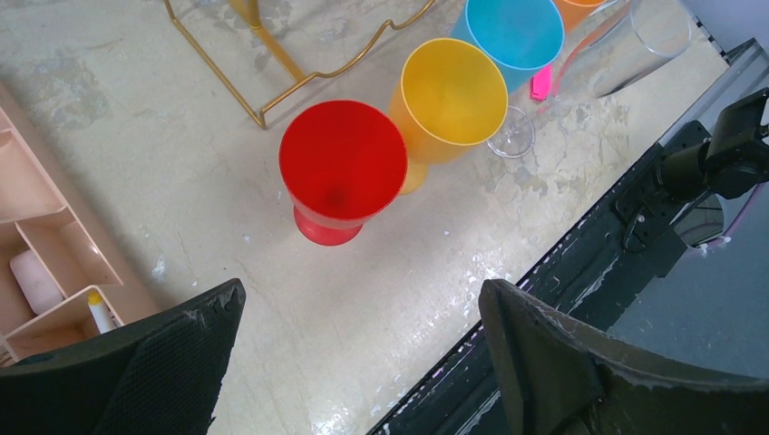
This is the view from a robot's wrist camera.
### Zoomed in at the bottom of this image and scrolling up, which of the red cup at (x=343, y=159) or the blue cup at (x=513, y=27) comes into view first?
the red cup

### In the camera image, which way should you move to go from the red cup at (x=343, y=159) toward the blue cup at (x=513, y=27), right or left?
right

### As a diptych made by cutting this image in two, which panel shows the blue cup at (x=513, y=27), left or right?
right

